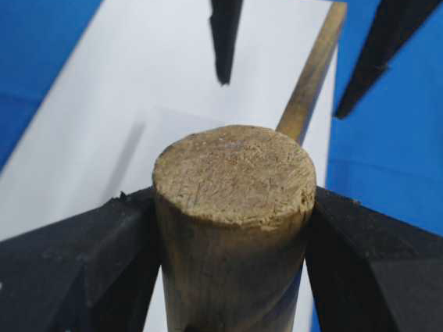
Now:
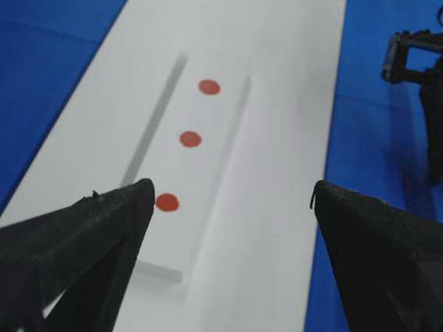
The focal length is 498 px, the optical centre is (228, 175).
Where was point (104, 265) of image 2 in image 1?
on the gripper
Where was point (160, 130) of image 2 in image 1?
hidden
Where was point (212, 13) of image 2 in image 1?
[177, 62]
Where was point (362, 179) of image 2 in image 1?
hidden
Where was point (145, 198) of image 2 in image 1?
on the gripper
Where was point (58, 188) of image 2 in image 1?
out of view
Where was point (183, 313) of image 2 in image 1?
out of view
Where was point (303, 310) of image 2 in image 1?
out of view
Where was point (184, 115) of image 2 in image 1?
hidden
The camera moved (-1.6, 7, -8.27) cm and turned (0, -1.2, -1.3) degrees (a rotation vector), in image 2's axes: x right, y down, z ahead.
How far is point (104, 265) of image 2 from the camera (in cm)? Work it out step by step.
Match in image 1: it moves with the camera, so can't triangulate
Estimated depth: about 13.8 cm
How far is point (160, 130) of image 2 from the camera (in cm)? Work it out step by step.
Match in image 1: hidden, so can't triangulate
Estimated depth: about 39.3 cm
